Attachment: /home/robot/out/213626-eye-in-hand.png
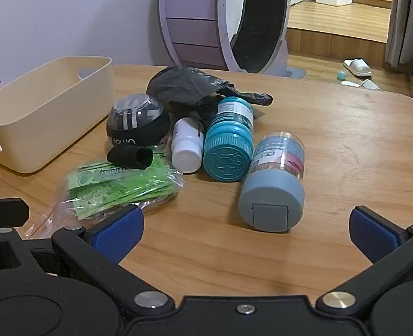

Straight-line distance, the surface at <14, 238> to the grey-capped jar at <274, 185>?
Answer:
Best guess: 6.9 in.
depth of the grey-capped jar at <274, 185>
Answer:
It's 8.7 in away.
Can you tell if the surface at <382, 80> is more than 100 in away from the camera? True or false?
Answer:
False
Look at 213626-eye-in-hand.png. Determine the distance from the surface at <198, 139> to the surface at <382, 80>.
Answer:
Estimated: 66.9 in.
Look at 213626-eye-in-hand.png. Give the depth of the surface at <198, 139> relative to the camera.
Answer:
Its depth is about 12.4 in.
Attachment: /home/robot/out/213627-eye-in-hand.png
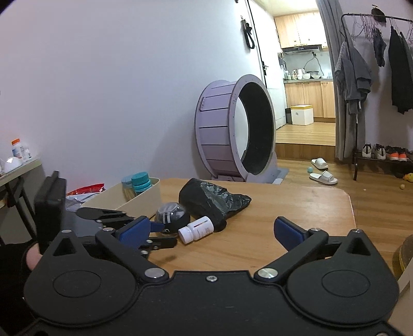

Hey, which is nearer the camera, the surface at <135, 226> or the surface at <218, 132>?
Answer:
The surface at <135, 226> is nearer the lens.
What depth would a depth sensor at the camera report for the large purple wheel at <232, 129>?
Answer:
Close to 44.1 in.
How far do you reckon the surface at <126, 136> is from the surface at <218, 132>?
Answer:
Approximately 21.5 in.
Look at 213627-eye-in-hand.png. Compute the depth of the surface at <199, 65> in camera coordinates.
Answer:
I'd estimate 54.3 in.
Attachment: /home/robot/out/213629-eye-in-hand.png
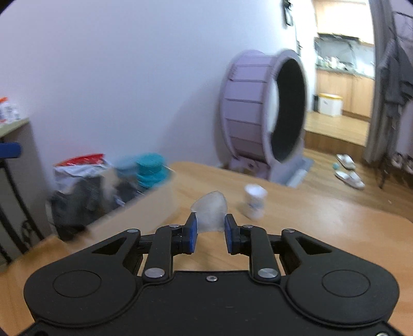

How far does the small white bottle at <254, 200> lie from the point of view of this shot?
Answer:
10.6 in or so.
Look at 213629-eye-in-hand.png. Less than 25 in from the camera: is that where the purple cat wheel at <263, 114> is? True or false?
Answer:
False
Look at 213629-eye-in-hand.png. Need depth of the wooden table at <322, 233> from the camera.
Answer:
Its depth is about 9.3 in.
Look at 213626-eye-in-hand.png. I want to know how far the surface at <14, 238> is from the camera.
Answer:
Estimated at 3.1 in.
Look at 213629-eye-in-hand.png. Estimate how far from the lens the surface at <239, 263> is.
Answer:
Estimated at 8.5 in.
